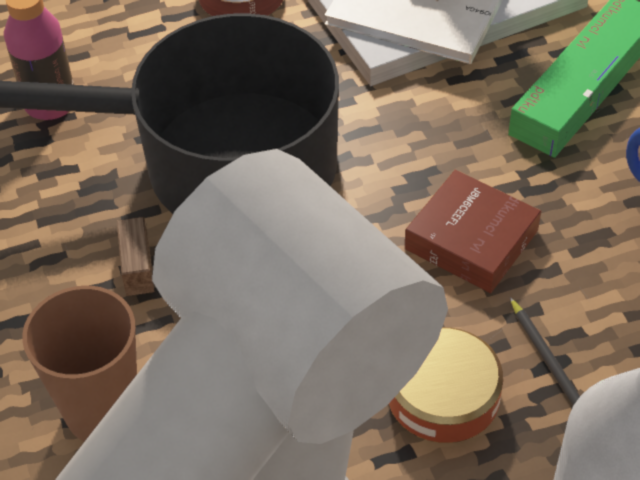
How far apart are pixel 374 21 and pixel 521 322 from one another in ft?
1.10

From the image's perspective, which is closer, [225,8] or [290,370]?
[290,370]

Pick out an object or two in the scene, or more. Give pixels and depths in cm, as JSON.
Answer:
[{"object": "block", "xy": [135, 256], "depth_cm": 105.1}, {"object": "cup", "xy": [81, 347], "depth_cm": 97.7}]

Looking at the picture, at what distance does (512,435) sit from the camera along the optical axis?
97.7 cm

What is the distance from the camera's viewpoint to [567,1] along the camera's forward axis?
124.8 cm

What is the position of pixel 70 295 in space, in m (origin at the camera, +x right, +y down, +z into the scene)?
(-0.177, 0.039, 0.938)

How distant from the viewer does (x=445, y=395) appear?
37.77 inches

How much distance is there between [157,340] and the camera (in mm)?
1037

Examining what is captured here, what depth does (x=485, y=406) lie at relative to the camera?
95.4 cm

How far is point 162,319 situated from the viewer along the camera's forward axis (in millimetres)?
1050

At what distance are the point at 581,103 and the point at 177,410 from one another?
671 mm

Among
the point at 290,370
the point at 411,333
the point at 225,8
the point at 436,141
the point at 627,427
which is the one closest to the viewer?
the point at 290,370

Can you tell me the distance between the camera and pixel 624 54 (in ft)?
3.87

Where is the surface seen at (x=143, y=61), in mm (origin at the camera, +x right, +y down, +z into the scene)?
(-147, -148, 1098)

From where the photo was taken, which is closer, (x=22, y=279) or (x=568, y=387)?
(x=568, y=387)

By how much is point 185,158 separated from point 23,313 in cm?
18.1

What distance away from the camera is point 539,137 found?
1.14 m

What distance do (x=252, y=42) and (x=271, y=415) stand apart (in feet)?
2.08
